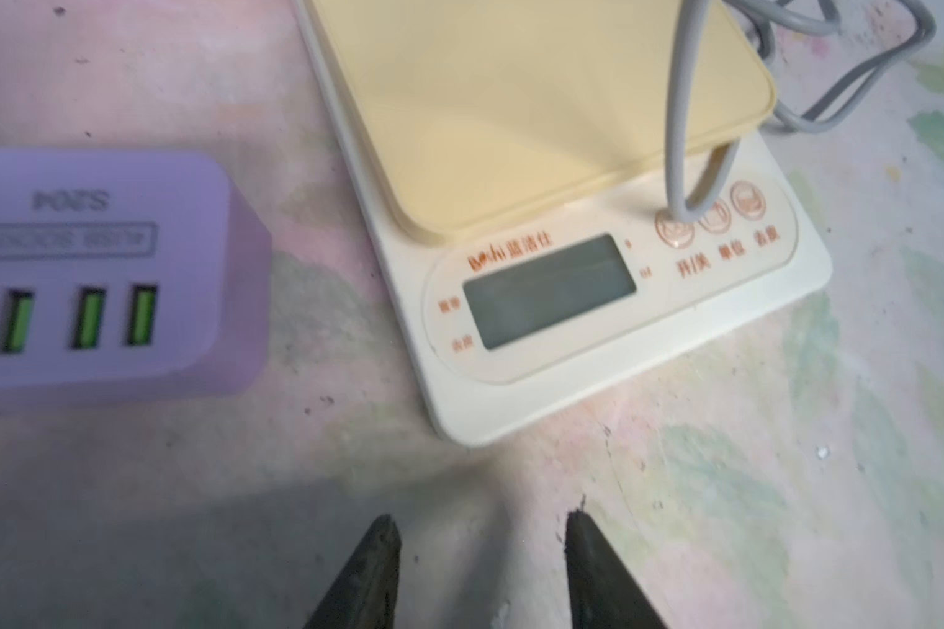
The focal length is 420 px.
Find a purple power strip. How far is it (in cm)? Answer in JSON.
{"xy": [128, 237], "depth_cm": 8.7}
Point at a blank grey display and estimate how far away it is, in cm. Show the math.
Pixel: (558, 286)
Edge pixels: (474, 317), (622, 258)
Size in pixels = √((622 − 474)² + (317 − 258)²) = 159 px
Actual size ≈ 4.4 cm
Distance from the camera = focal length × actual size ÷ size in pixels = 420 × 4.4 ÷ 159 = 11.6 cm
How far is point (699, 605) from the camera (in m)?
0.112
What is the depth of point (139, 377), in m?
0.080
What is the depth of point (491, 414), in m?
0.098
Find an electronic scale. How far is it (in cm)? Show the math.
Pixel: (488, 4)
Edge pixels: (350, 173), (746, 40)
Size in pixels = √((746 − 350)² + (173 − 40)²) = 418 px
Actual size ≈ 12.4 cm
Distance from the camera = focal length × actual size ÷ size in pixels = 420 × 12.4 ÷ 418 = 12.5 cm
